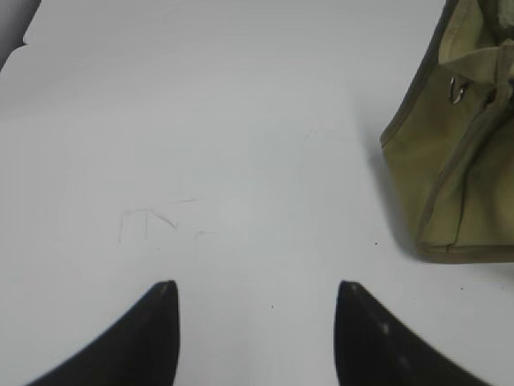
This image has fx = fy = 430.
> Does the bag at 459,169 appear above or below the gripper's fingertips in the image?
In the image, the bag at 459,169 is above the gripper's fingertips.
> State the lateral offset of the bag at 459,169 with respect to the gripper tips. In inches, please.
From here, 6.1in right.
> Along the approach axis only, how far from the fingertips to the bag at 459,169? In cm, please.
21.8cm or so.
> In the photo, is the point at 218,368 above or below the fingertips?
In the photo, the point at 218,368 is below the fingertips.
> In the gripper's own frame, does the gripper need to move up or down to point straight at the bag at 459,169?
Move down.
